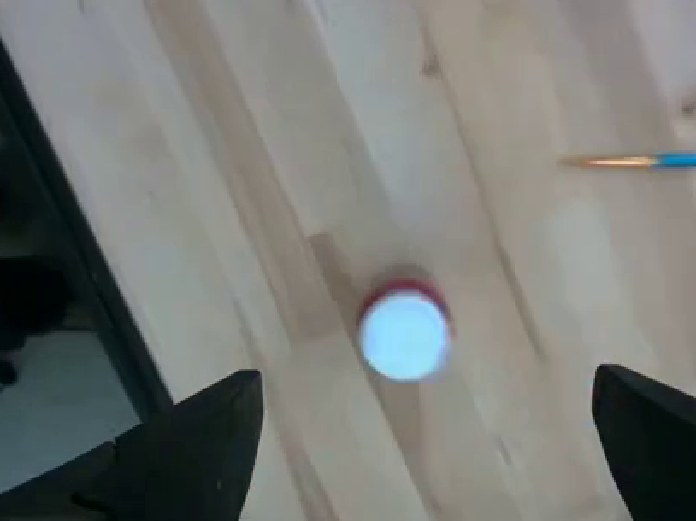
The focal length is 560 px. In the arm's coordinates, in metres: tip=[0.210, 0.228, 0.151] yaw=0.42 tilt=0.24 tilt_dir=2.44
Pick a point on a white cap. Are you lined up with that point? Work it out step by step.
White cap: at (404, 323)
Where the gripper would land: (445, 332)
Gap right in the image ≈ -0.013 m
Gap up in the image ≈ 0.003 m
Image right, in the arm's axes = (cos(yaw), sin(yaw)) = (cos(0.42), sin(0.42)) = (0.913, 0.408)
Image up, in the arm's axes = (-sin(yaw), cos(yaw)) = (-0.408, 0.913)
Move = gap right × image right + gap up × image up = -0.013 × (0.913, 0.408) + 0.003 × (-0.408, 0.913) = (-0.013, -0.003) m
New position = tip + move = (0.210, 0.228) + (-0.013, -0.003) = (0.197, 0.225) m
Length of the move = √((-0.013)² + (-0.003)²) = 0.013 m
Lined up (within 0.02 m)? 0.013 < 0.02, so yes
